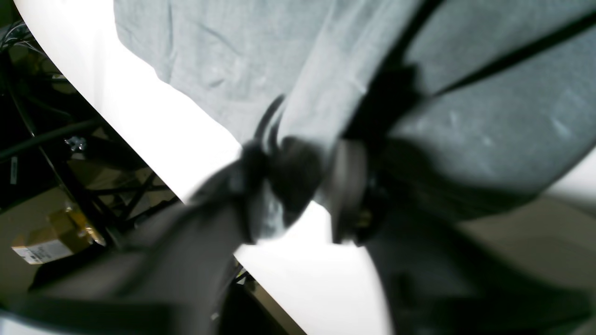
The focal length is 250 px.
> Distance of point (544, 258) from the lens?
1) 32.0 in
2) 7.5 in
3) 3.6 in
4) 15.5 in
3
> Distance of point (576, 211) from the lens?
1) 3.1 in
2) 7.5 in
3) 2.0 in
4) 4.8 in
1
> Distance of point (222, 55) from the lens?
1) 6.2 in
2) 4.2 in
1
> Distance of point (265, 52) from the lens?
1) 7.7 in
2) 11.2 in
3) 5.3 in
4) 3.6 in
3
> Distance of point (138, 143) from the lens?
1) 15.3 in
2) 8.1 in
1
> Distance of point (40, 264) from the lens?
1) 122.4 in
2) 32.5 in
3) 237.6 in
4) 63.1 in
2
